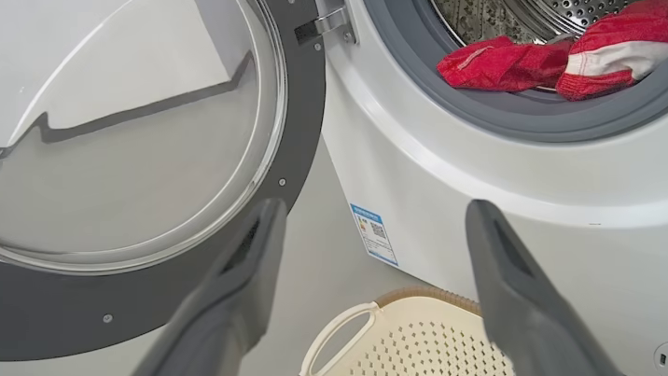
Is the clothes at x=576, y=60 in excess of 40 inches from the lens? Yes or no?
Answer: no
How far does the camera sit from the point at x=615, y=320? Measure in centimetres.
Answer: 43.4 centimetres
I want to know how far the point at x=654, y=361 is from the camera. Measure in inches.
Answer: 16.8 inches
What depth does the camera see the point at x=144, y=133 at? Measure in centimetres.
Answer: 43.1 centimetres
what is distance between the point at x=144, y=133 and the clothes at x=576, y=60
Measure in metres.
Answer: 0.403 metres
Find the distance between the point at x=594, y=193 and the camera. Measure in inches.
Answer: 15.2 inches
